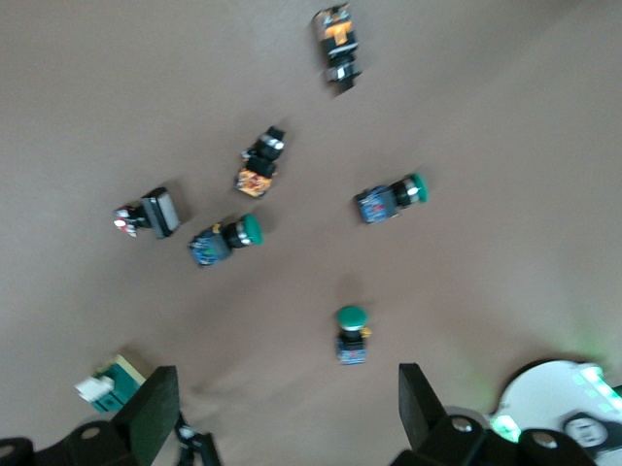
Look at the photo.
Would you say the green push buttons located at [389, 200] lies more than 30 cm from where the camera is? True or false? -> true
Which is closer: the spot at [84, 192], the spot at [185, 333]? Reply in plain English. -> The spot at [84, 192], it seems.
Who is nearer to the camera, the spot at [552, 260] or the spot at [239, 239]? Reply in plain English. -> I'd say the spot at [239, 239].
